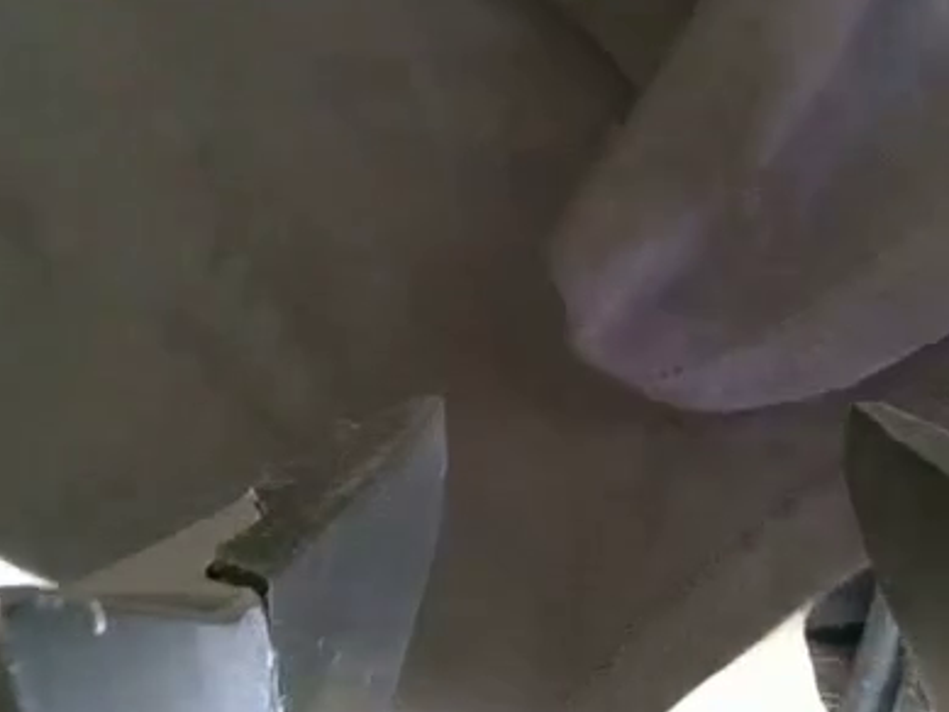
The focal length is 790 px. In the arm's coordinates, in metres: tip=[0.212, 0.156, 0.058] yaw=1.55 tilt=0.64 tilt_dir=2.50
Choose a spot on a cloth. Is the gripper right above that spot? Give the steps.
Cloth: at (215, 101)
Going straight down, the gripper lands at: (548, 428)
Error right in the picture ≈ -0.058 m
Error up in the picture ≈ 0.056 m
Picture right, in the arm's axes = (cos(yaw), sin(yaw)) = (cos(1.55), sin(1.55)) = (0.021, 1.000)
Picture up, in the arm's axes = (-sin(yaw), cos(yaw)) = (-1.000, 0.021)
Move = error right · picture right + error up · picture up = -0.058 · (0.021, 1.000) + 0.056 · (-1.000, 0.021) = (-0.057, -0.057) m
New position = tip + move = (0.212, 0.156) + (-0.057, -0.057) = (0.155, 0.099) m
Distance to move = √((-0.057)² + (-0.057)²) = 0.081 m
Lined up (within 0.02 m)? 0.081 ≥ 0.02, so no
